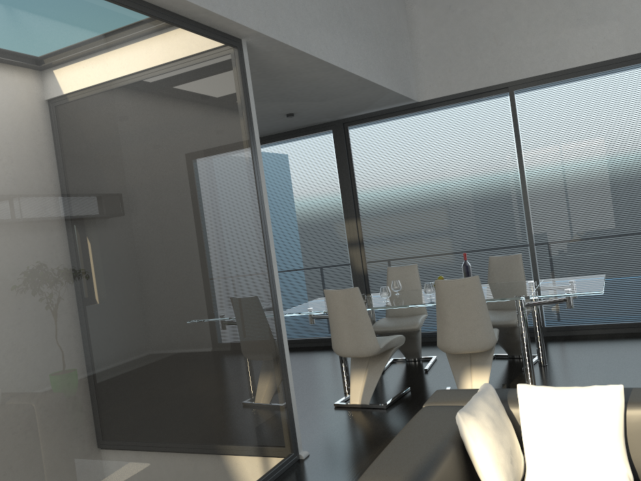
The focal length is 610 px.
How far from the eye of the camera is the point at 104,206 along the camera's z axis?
2675 mm

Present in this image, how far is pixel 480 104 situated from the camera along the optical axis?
6478mm

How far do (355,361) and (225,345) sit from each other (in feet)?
6.38

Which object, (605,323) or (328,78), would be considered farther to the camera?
(605,323)

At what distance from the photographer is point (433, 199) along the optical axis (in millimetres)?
6789

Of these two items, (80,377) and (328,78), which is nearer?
(80,377)

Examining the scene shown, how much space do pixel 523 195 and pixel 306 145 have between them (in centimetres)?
264

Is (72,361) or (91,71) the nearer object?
(72,361)

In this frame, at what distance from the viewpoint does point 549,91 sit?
6.13m

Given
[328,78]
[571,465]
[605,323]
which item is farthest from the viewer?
[605,323]

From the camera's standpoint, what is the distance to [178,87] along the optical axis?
3.23m

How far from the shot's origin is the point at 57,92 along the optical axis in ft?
8.27

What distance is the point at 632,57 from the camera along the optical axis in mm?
5786

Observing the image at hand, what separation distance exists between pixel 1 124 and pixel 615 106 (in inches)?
217

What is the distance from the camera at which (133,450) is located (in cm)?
267

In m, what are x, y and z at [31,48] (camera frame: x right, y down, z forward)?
(-1.15, -0.77, 2.43)

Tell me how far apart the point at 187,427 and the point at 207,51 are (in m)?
2.07

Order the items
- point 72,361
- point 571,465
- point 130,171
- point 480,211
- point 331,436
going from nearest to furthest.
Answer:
point 571,465
point 72,361
point 130,171
point 331,436
point 480,211

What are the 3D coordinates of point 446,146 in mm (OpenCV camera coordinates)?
(1392, -1040, 6676)

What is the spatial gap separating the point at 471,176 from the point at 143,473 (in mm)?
4892

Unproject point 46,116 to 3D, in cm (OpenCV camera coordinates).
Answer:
(-110, -50, 246)

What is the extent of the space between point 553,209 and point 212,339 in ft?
14.1

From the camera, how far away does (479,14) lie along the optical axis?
20.9 feet
